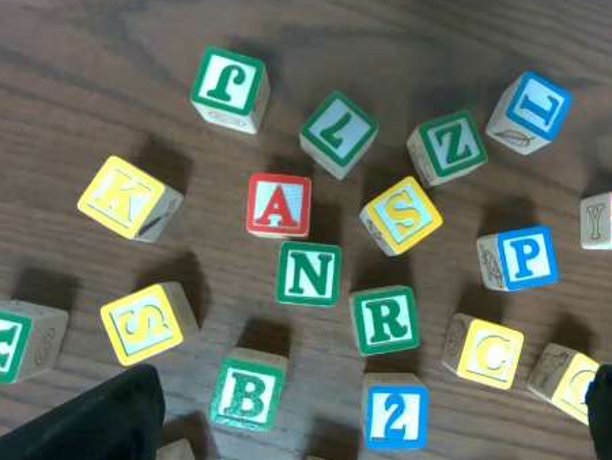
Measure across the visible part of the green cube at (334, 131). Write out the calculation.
Actual size ≈ 3.1 cm
Edges: (314, 114), (362, 154)
Size in pixels = √((362 - 314)² + (154 - 114)²) = 62 px
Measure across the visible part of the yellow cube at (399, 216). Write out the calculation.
Actual size ≈ 3.0 cm
Edges: (383, 192), (417, 241)
Size in pixels = √((417 - 383)² + (241 - 192)²) = 60 px
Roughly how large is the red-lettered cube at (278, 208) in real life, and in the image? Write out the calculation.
Actual size ≈ 3.1 cm
Edges: (276, 237), (281, 175)
Size in pixels = √((281 - 276)² + (237 - 175)²) = 62 px
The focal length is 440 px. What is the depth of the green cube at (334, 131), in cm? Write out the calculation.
Depth = focal length × actual size / size in pixels = 440 × 3.1 / 62 = 22.0 cm
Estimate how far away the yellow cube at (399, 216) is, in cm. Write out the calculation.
Depth = focal length × actual size / size in pixels = 440 × 3.0 / 60 = 22.0 cm
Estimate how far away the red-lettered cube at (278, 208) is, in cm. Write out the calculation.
Depth = focal length × actual size / size in pixels = 440 × 3.1 / 62 = 22.0 cm
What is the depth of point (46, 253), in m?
0.229
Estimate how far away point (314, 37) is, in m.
0.256
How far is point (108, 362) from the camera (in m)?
0.229
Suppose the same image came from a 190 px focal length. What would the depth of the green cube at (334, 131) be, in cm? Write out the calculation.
Depth = focal length × actual size / size in pixels = 190 × 3.1 / 62 = 9.5 cm
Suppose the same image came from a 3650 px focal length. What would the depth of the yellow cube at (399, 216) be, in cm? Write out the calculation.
Depth = focal length × actual size / size in pixels = 3650 × 3.0 / 60 = 182.5 cm
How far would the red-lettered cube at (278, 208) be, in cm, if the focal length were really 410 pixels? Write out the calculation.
Depth = focal length × actual size / size in pixels = 410 × 3.1 / 62 = 20.5 cm
